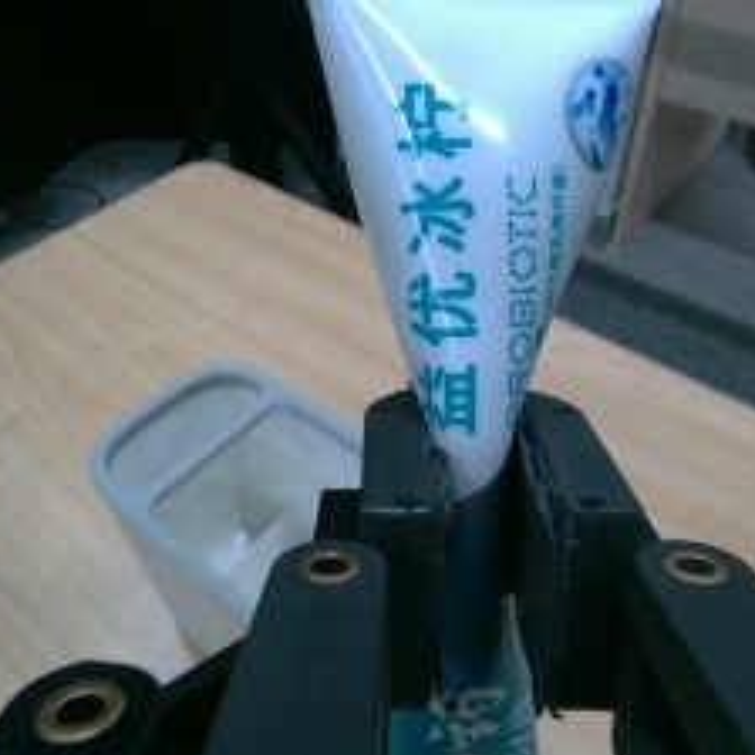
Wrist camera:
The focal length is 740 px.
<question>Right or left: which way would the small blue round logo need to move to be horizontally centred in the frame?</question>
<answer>left</answer>
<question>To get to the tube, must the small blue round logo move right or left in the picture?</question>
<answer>left</answer>
